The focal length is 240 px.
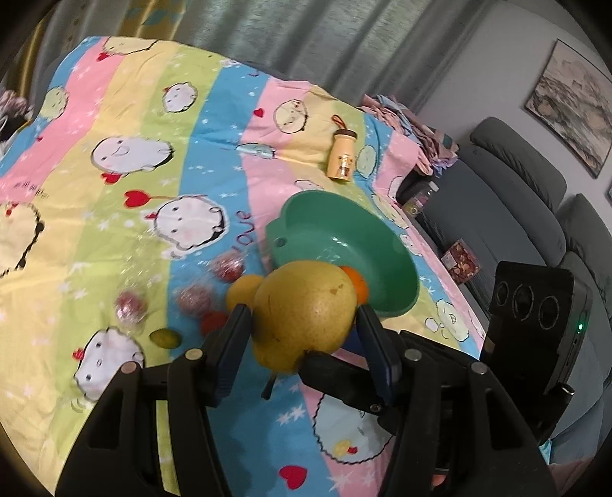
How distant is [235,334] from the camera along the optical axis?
90 millimetres

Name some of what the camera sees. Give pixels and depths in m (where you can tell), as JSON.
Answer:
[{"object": "yellow citrus", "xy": [243, 291], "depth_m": 0.201}, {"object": "grey sofa", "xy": [516, 172]}, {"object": "green bowl", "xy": [337, 229], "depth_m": 0.382}, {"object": "cream bottle", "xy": [341, 155], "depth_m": 0.570}, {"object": "small green fruit", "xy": [165, 338], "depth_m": 0.167}, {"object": "big yellow-green pear", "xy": [302, 302], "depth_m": 0.109}]

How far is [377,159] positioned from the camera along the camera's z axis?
2.370 ft

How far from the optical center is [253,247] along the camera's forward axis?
0.307 metres

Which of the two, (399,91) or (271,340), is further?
(399,91)

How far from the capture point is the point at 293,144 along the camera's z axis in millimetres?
557

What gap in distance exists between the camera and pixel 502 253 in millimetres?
623

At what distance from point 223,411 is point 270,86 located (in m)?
0.629

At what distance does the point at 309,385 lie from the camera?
0.095 m

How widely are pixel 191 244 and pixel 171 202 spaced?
0.274 feet

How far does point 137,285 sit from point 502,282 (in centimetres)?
31.8

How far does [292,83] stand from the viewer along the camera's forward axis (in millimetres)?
478

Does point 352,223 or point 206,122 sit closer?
point 352,223

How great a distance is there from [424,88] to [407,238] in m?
1.191

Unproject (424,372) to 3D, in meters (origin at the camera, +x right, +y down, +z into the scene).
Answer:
(0.041, 0.043, 0.066)

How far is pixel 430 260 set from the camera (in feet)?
2.015

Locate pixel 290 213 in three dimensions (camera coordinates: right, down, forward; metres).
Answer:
(-0.022, -0.048, 0.308)
